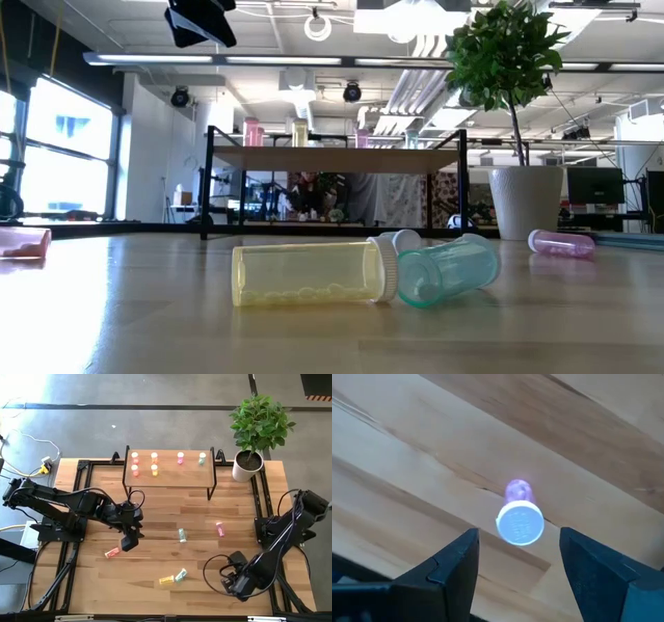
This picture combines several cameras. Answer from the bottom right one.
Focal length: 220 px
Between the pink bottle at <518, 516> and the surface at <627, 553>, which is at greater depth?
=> The surface at <627, 553>.
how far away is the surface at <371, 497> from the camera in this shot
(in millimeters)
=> Roughly 198 mm.
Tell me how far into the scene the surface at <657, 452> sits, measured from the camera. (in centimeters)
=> Roughly 17 cm.
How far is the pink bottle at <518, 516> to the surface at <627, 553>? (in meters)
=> Roughly 0.14 m.
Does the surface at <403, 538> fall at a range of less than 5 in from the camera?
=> Nope.
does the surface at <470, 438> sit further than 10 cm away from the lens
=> Yep.
